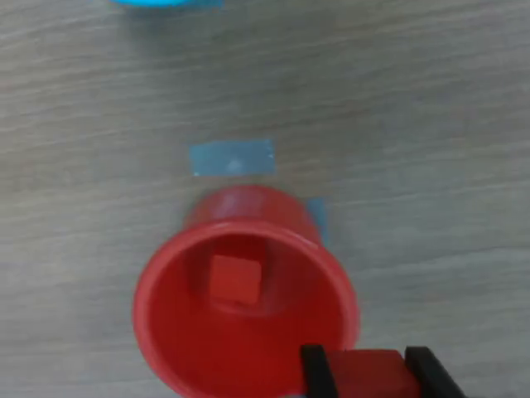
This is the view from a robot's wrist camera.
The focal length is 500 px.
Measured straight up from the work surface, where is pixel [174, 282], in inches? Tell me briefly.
Its height is 1.2 in.
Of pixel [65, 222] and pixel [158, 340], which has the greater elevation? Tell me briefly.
It's pixel [158, 340].
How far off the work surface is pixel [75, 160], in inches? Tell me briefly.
Its height is 0.0 in.
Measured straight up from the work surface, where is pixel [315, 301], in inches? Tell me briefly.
Its height is 1.1 in.
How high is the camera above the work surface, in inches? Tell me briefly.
The camera is at 10.2 in.
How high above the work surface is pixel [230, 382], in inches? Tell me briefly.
Its height is 2.4 in.
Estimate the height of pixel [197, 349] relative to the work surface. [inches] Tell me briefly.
It's 1.9 in up.
